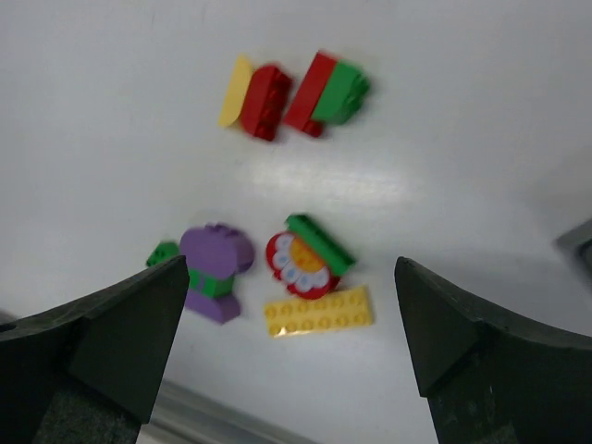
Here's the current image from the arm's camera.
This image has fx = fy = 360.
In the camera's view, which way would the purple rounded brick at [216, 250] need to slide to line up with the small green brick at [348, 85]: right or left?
Right.
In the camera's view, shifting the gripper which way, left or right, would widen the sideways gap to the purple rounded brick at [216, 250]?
Right.
